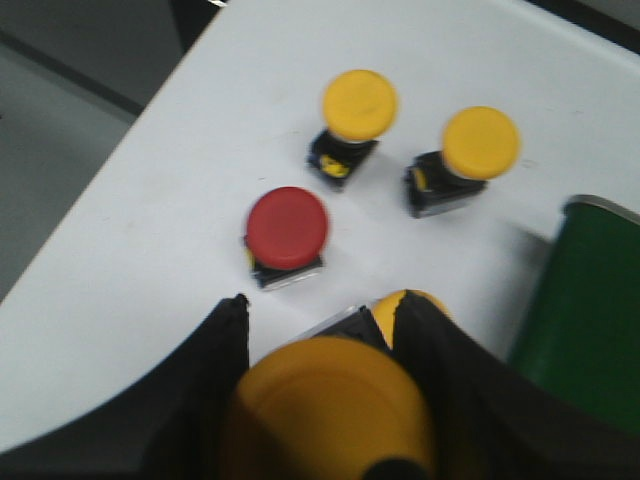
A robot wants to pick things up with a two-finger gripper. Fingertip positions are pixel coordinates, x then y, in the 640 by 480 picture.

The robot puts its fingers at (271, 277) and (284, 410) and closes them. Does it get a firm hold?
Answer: No

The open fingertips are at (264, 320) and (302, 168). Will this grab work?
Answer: Yes

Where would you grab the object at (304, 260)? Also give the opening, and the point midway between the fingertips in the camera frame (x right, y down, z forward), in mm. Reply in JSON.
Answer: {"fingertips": [[226, 239], [346, 243]], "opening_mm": 60, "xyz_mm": [-17, 12, 244]}

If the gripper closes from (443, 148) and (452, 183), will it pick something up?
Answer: No

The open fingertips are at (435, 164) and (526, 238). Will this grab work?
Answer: No

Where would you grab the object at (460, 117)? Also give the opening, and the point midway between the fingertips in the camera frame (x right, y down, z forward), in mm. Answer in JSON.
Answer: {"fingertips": [[416, 131], [504, 203]], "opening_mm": 60, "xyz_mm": [74, -27, 262]}

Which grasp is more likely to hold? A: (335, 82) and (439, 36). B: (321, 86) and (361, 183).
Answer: B

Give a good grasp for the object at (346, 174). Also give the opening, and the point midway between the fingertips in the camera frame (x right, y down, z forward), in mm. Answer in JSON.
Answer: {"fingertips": [[298, 116], [405, 147]], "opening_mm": 60, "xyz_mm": [17, -46, 264]}

